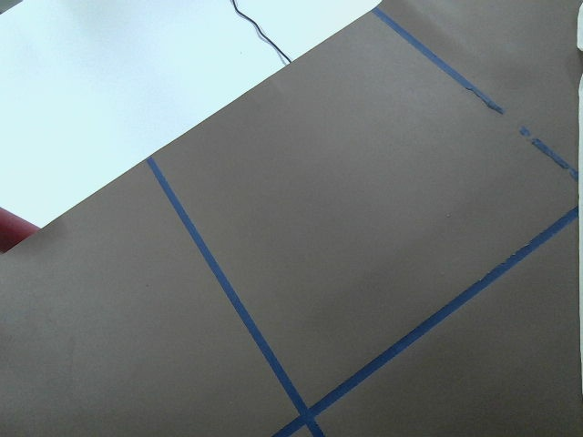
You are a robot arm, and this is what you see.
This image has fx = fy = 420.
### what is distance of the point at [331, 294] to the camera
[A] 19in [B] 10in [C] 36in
A

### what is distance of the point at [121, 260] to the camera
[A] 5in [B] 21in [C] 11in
B

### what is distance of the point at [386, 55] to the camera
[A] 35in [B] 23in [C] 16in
B

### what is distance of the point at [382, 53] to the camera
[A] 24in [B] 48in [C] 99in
A

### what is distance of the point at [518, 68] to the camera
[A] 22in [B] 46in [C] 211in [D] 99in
A

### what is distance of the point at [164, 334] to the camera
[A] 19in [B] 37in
A

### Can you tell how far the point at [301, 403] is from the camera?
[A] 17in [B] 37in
A

